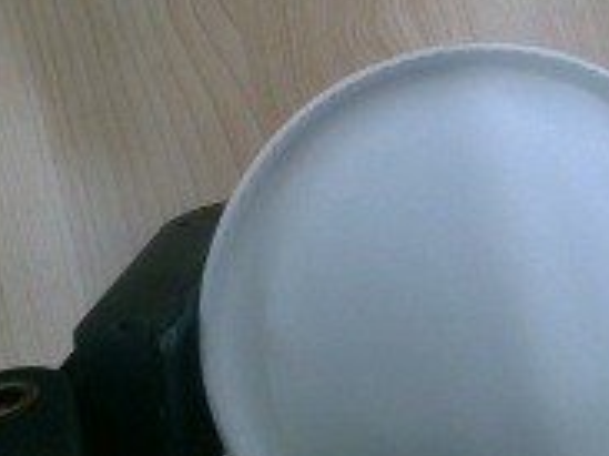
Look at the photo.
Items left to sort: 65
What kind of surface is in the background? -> It is a light brown surface with a wood grain.
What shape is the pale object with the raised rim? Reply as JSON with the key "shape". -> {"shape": "round"}
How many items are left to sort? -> 65 items
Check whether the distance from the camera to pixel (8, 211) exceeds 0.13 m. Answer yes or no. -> yes
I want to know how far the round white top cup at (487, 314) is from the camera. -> The camera is separated from the round white top cup at (487, 314) by 0.073 m.
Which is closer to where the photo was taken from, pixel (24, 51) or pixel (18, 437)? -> Depth-wise, of pixel (24, 51) and pixel (18, 437), the nearer is pixel (18, 437).
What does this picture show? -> A close view of a round, pale object with a raised rim, next to a black part with a metal-ringed hole, over a wood-grain surface.
